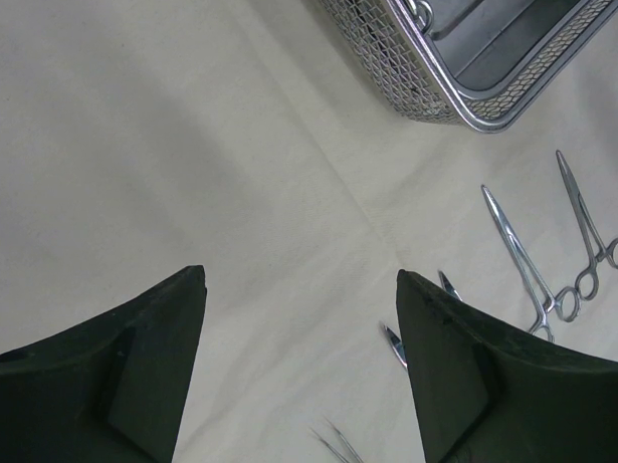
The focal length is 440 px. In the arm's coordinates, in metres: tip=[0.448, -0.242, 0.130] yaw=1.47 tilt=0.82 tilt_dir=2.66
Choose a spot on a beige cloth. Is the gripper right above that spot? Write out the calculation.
Beige cloth: at (139, 127)
Going straight down, the gripper lands at: (233, 234)
Error right in the image ≈ -0.048 m
Error up in the image ≈ 0.057 m
Image right, in the arm's axes = (cos(yaw), sin(yaw)) = (cos(1.47), sin(1.47)) = (0.101, 0.995)
Image up, in the arm's axes = (-sin(yaw), cos(yaw)) = (-0.995, 0.101)
Move = error right * image right + error up * image up = -0.048 * (0.101, 0.995) + 0.057 * (-0.995, 0.101) = (-0.062, -0.042) m
Goal = tip + move = (0.448, -0.242) + (-0.062, -0.042) = (0.386, -0.284) m
Length of the move = sqrt((-0.062)^2 + (-0.042)^2) = 0.075 m
Lined up (within 0.02 m)? 0.075 >= 0.02, so no
